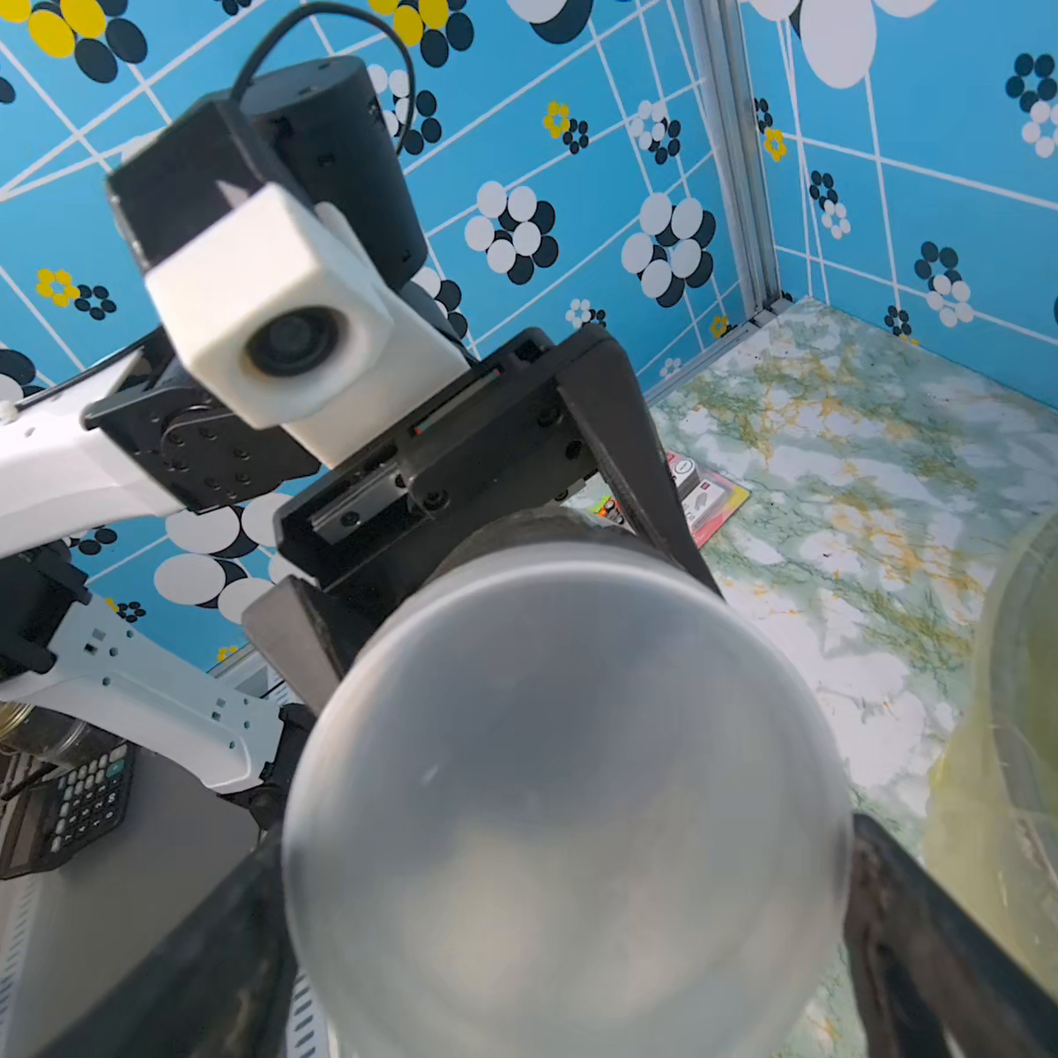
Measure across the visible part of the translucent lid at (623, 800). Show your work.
Physical size: about 7.9 cm
Opposite edges: (290, 800), (848, 800)
Apparent size = 848 - 290 = 558 px
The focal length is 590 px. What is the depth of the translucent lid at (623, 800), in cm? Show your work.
Depth = focal length * physical size / apparent size = 590 * 7.9 / 558 = 8.4 cm
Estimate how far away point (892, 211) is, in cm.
60.5
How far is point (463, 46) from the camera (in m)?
0.589
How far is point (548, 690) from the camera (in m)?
0.086
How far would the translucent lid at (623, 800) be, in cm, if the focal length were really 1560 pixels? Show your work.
Depth = focal length * physical size / apparent size = 1560 * 7.9 / 558 = 22.1 cm
